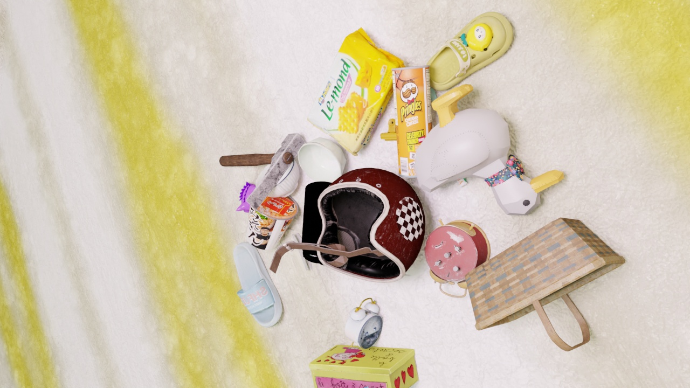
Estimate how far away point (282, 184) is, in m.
1.21
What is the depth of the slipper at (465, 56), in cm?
94.5
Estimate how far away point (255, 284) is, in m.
1.30
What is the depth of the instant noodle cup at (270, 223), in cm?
126.3
